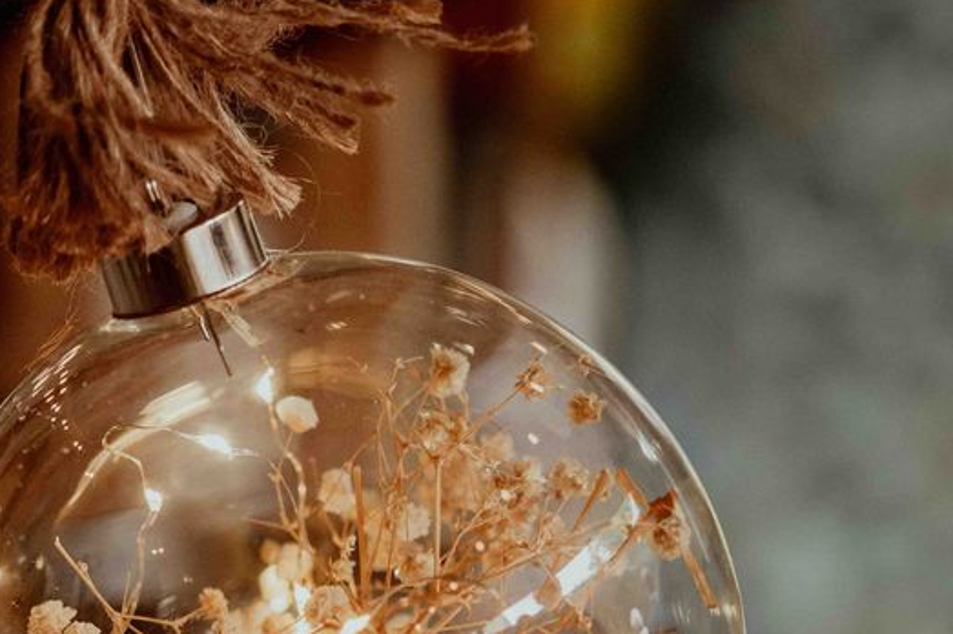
Query: Give an estimate of the distance between the silver metal cap seen at column 186, row 263 and the spot at pixel column 365, row 580. Report lengths in millimeters. Roughly is fine. Tell me briefly.
Result: About 64 millimeters.
Query: How much distance lies between the spot at pixel column 580, row 381 and the spot at pixel column 316, row 327, point to point? Report lengths in millimeters. Roughly is fine. Tell me briefly.
Result: About 48 millimeters.
Query: What's the distance from my viewpoint to the silver metal cap seen at column 186, row 263? Report lengths in millimeters. Roughly is fine. Tell me briefly.
Result: I'd say 337 millimeters.
Query: how about the spot at pixel column 580, row 381, is it farther than 800 millimeters from the camera
(yes/no)
Result: No
